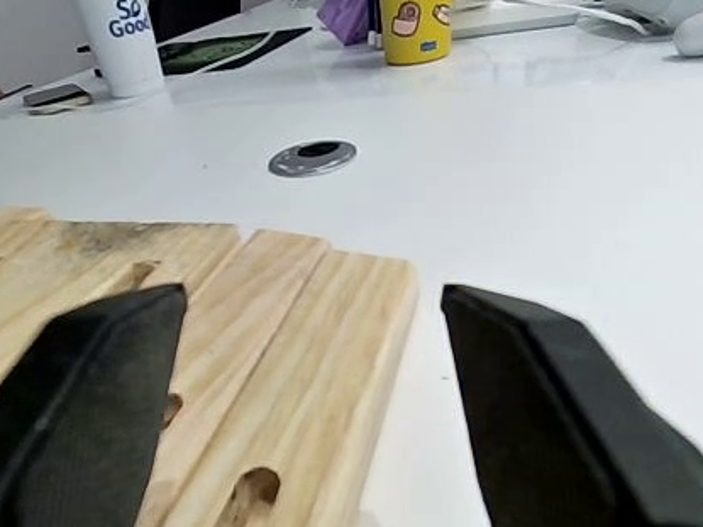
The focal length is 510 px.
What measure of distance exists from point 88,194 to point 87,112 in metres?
0.301

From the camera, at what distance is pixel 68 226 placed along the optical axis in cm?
23.3

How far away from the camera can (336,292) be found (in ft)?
0.565

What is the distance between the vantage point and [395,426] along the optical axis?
145 millimetres

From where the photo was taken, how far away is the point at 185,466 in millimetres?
117

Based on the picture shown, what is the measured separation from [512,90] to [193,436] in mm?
375

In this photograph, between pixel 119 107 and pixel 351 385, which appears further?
pixel 119 107

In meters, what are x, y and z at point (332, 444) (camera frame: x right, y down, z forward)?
(-0.004, 0.042, 0.119)

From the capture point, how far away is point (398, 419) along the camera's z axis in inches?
5.79

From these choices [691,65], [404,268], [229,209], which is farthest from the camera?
[691,65]

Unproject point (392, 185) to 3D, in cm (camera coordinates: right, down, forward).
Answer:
(2.2, -4.3, 28.8)

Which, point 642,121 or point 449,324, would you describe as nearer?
point 449,324

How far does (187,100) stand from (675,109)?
0.441m

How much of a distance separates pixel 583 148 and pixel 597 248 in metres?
0.109

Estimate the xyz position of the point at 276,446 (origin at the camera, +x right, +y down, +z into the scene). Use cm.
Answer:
(-1.8, 4.4, 12.0)

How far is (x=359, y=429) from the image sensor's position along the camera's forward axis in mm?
123

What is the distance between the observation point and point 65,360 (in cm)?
6.3

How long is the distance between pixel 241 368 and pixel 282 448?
3.3cm

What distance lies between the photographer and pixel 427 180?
0.942 feet

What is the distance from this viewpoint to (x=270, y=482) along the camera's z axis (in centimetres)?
11.3

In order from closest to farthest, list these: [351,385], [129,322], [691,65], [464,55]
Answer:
[129,322] → [351,385] → [691,65] → [464,55]

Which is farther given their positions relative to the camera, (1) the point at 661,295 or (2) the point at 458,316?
(1) the point at 661,295

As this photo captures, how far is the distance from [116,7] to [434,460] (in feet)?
2.058
